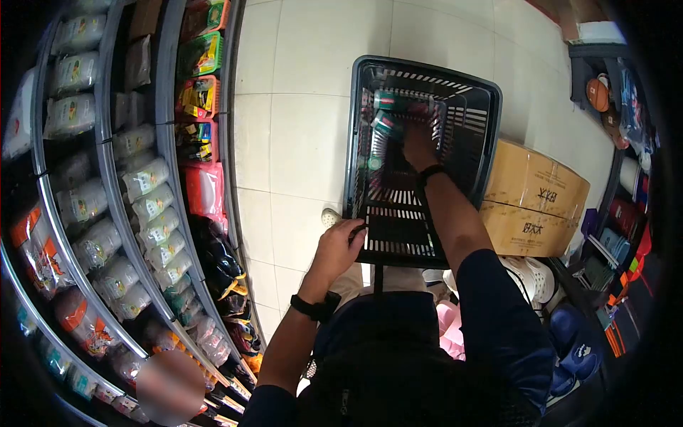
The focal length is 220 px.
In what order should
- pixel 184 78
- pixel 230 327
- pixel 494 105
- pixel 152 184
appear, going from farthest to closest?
pixel 230 327, pixel 184 78, pixel 152 184, pixel 494 105

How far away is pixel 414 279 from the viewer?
54.4 cm

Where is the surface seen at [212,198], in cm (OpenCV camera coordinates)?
(-70.3, -3.1, 115.6)

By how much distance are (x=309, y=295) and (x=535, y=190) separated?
651 mm

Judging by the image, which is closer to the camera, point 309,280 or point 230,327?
point 309,280

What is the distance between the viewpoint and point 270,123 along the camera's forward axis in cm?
115.4

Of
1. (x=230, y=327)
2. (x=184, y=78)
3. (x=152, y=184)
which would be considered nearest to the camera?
(x=152, y=184)

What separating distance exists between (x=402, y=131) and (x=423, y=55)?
25.49 inches

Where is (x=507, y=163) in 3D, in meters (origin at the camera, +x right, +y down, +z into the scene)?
(0.437, -0.101, 0.407)

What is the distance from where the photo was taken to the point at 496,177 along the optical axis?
428 mm

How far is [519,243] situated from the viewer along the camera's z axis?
0.48 meters

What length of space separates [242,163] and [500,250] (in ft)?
4.58

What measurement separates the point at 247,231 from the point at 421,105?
4.604 feet

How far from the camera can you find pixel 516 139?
0.93m

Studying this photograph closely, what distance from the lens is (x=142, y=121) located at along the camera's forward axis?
62.8cm

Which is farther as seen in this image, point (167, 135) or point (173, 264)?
point (173, 264)

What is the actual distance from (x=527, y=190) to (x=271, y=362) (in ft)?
2.41

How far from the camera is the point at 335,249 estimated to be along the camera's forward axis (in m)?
0.39

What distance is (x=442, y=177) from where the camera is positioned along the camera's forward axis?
404 mm

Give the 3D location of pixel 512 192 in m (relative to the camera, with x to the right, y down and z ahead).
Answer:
(0.478, -0.029, 0.433)

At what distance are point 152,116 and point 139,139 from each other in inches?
4.52

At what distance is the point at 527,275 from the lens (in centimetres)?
47.5
